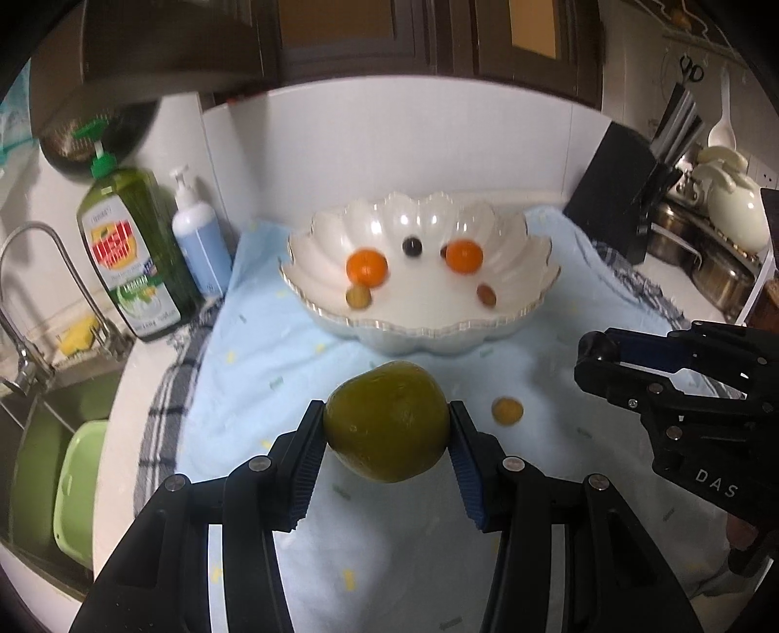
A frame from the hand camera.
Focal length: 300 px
To grasp the yellow-green fruit, the gripper must open about 0.043 metres.
Of the green dish soap bottle and the yellow-green fruit, the one farther from the camera is the green dish soap bottle.
Comparing the blue cloth with the scalloped bowl, the nearer to the camera is the blue cloth.
